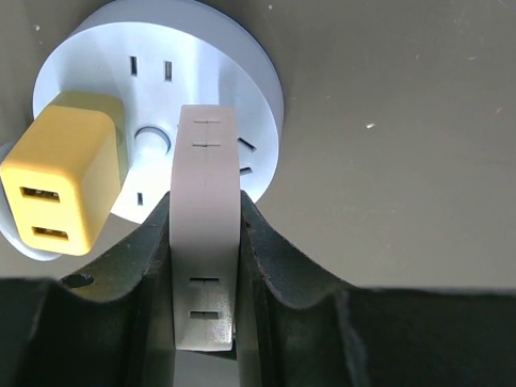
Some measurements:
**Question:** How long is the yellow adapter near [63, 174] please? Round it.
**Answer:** approximately 6 cm

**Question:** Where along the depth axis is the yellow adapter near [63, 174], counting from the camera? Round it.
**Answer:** approximately 12 cm

